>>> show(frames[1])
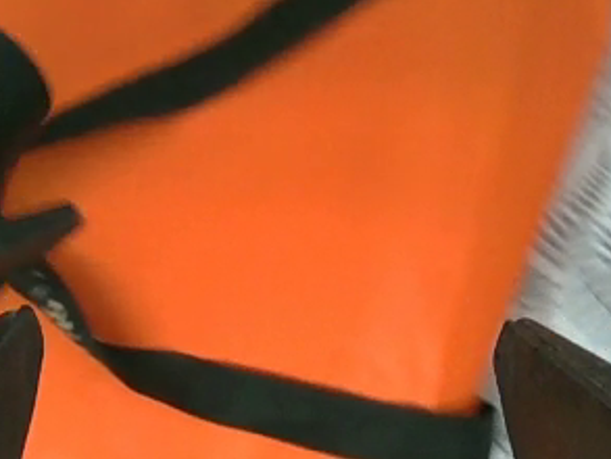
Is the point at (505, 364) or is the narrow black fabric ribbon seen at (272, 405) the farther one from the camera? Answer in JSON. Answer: {"result": "narrow black fabric ribbon seen at (272, 405)"}
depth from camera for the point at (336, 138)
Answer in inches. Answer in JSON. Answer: {"result_in": 13}
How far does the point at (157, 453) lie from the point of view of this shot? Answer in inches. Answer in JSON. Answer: {"result_in": 14}
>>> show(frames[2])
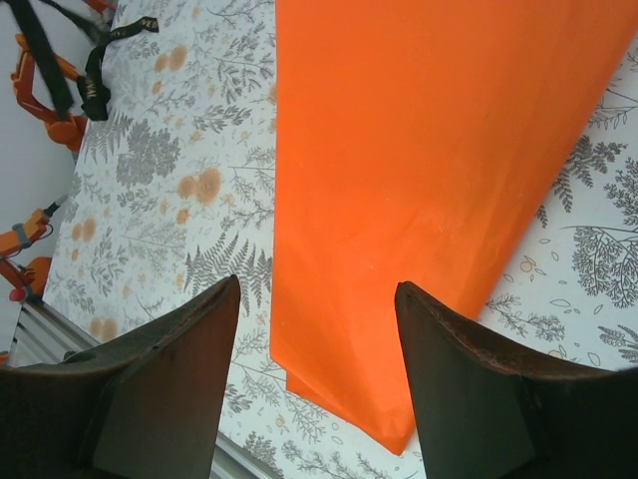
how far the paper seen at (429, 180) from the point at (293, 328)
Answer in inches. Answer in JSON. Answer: {"result_in": 6}
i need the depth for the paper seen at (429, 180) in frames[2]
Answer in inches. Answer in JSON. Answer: {"result_in": 11}
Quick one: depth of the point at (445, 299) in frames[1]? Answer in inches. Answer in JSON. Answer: {"result_in": 13}
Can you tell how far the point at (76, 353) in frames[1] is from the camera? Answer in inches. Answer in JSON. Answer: {"result_in": 14}
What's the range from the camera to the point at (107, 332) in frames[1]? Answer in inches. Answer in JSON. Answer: {"result_in": 14}
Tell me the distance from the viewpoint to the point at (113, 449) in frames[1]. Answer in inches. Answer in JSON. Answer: {"result_in": 14}
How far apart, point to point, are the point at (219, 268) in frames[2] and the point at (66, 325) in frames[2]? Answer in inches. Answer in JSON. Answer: {"result_in": 14}
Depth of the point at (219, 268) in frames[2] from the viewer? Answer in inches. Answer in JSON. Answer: {"result_in": 18}
